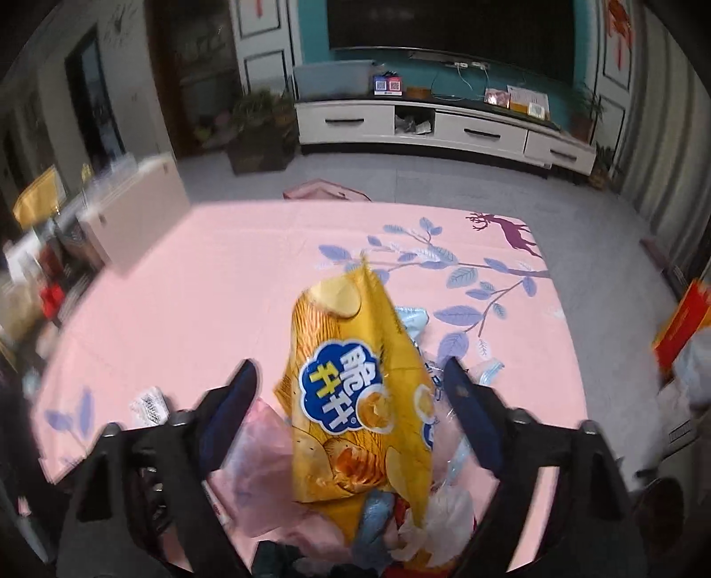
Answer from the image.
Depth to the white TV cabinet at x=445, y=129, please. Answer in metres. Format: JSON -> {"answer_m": 1.37}
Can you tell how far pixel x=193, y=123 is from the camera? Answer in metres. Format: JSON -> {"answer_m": 2.21}
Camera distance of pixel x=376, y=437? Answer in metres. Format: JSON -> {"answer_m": 0.10}
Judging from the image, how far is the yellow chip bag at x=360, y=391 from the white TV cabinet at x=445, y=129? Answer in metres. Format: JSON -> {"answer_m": 1.70}
